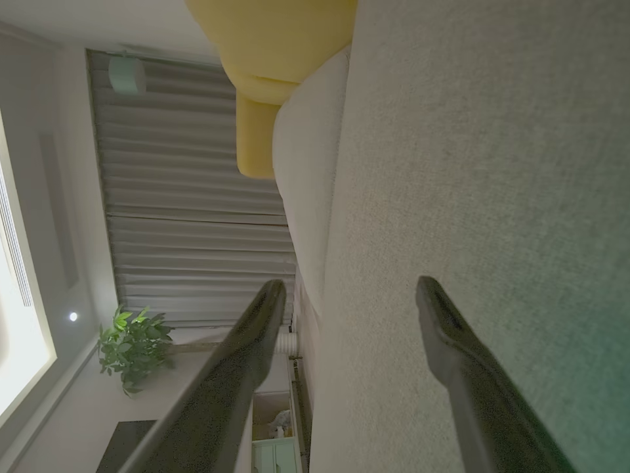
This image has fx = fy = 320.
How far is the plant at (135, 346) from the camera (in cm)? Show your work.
Real size ≈ 64.6 cm
Edge pixels: (113, 317), (153, 370)
Apparent size = √((153 − 113)² + (370 − 317)²) = 66 px
Depth = focal length × real size ÷ apparent size = 320 × 64.6 ÷ 66 = 313.2 cm
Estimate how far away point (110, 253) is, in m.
3.46
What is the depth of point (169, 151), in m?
3.27
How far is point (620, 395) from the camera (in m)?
0.09
